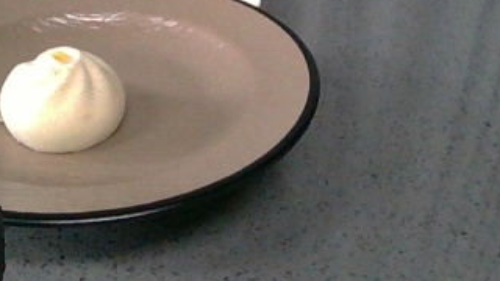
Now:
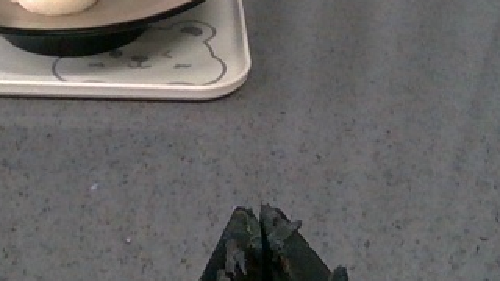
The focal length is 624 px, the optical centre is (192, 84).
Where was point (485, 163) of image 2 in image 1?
[455, 75]
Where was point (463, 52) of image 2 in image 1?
[445, 2]
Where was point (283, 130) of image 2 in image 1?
hidden
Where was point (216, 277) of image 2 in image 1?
on the gripper
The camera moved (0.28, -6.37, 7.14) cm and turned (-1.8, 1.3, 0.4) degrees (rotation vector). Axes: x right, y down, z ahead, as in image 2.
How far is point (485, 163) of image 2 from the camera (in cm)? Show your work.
In image 1: (455, 75)
Lens distortion: small
Corrected for the turn = (455, 75) rotated by (1.8, -1.3, -0.4) degrees = (439, 54)
Parallax in y = 54 - 163 = -109 px
Pixels from centre = 54 - 84 = -30 px
Depth = (focal length · move down - pixels from centre · move ahead) / parallax = (624 · (-6.37) - (-30) · 7.14) / (-109) = (-3974.88 - (-214.2)) / (-109) = -3760.68 / (-109) = 34.5 cm
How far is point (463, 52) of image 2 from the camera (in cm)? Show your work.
In image 1: (445, 2)
Lens distortion: small
Corrected for the turn = (445, 2) rotated by (1.8, -1.3, -0.4) degrees = (429, -19)
Parallax in y = -19 - 52 = -71 px
Pixels from centre = -19 - 84 = -103 px
Depth = (focal length · move down - pixels from centre · move ahead) / parallax = (624 · (-6.37) - (-103) · 7.14) / (-71) = (-3974.88 - (-735.42)) / (-71) = -3239.46 / (-71) = 45.6 cm
